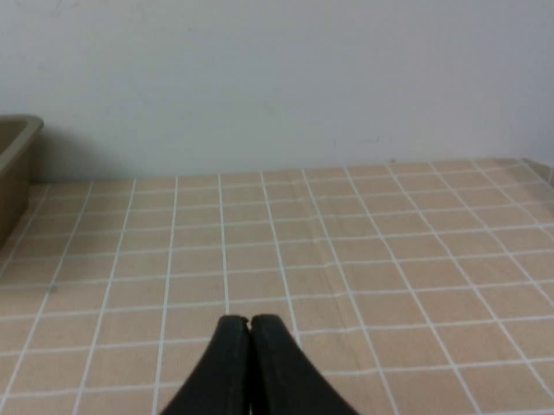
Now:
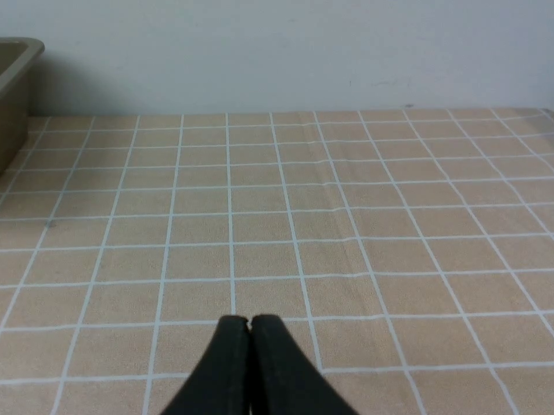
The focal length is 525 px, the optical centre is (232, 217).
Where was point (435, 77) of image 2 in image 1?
[415, 133]
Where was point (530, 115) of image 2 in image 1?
[509, 166]
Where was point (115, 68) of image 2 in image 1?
[112, 135]
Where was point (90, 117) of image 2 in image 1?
[89, 182]
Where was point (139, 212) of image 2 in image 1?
[138, 274]
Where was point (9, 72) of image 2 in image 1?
[12, 146]
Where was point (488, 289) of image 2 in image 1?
[476, 339]
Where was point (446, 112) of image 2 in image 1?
[429, 166]
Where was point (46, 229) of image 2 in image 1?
[47, 294]
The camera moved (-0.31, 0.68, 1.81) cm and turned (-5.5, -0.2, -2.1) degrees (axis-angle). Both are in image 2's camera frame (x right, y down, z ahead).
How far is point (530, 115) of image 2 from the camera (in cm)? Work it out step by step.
Same point in image 1: (509, 166)
Lens distortion: small
With the camera's turn undone = (509, 166) rotated by (5.5, 0.2, 2.1) degrees = (518, 125)
Shift in x = 518 - 530 = -12 px
Pixels from centre = 518 - 232 = 286 px
Depth = (focal length * move right - pixels from centre * move ahead) / shift = (525 * (-0.31) - 286 * 1.81) / (-12) = (-162.75 - 517.66) / (-12) = -680.41 / (-12) = 56.7 cm
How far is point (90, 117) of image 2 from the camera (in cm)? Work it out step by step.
Same point in image 1: (89, 182)
Lens distortion: small
With the camera's turn undone = (89, 182) rotated by (5.5, 0.2, 2.1) degrees = (92, 126)
Shift in y = 126 - 117 = 9 px, too small to triangulate
Depth: about 58.0 cm
